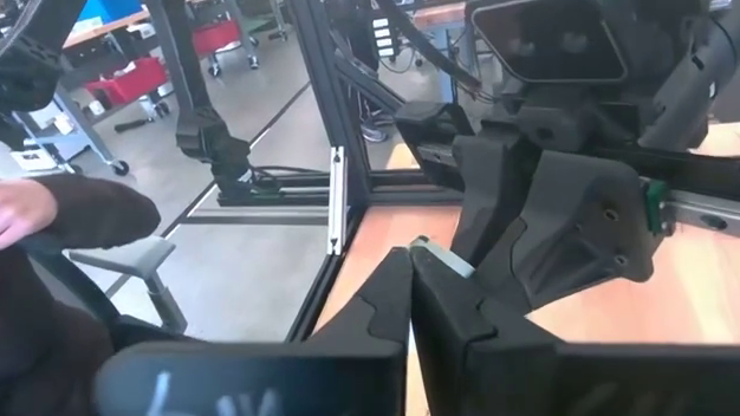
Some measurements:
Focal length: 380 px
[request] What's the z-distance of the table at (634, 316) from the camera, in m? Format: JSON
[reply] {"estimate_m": 0.369}
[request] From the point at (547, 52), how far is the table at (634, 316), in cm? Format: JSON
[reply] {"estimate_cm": 33.6}
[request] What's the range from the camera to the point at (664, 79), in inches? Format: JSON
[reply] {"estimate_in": 5.6}
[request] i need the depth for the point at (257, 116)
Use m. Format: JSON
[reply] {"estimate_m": 3.507}
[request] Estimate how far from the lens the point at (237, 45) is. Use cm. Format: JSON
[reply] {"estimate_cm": 496.6}
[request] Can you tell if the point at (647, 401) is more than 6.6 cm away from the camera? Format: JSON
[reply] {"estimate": false}
